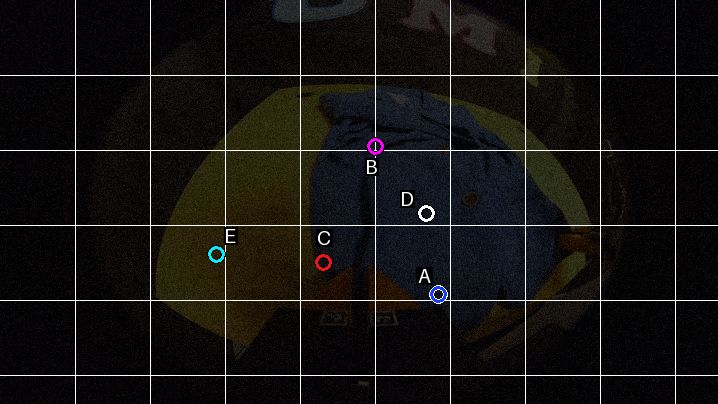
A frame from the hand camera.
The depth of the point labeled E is 15.1 cm.
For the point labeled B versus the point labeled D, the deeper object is the point labeled B.
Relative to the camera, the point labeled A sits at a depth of 13.0 cm.
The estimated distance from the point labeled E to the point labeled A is 23.9 cm.
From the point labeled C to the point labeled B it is 17.7 cm.
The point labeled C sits 15.6 cm from the camera.
